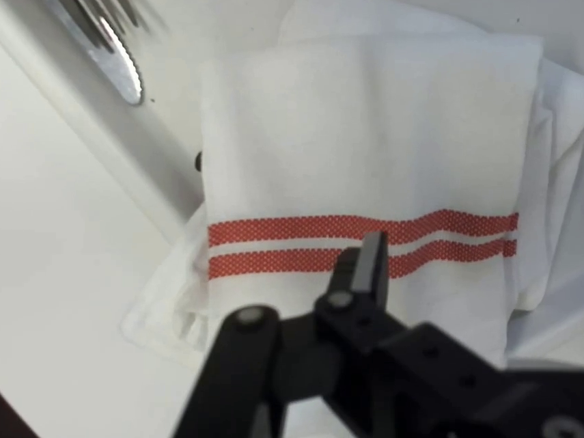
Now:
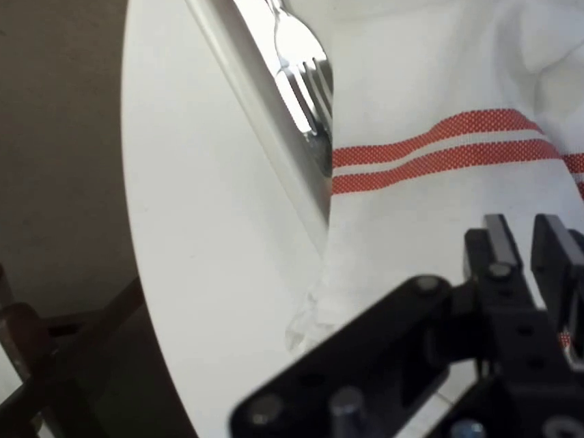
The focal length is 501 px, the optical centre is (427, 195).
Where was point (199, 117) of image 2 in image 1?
out of view
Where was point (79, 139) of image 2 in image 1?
out of view
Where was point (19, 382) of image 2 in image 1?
out of view
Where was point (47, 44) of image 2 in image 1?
out of view
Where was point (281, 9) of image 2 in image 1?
out of view
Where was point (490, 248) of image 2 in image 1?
on the gripper
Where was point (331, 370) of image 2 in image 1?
on the gripper
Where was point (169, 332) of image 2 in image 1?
out of view
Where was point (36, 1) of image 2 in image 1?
out of view
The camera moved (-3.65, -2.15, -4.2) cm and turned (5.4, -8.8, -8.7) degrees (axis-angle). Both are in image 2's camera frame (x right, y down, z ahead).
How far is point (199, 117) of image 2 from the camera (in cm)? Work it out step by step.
In image 1: out of view, so can't triangulate
Estimated depth ~ 30.1 cm
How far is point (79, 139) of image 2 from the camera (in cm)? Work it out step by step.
In image 1: out of view, so can't triangulate
Estimated depth ~ 103.7 cm
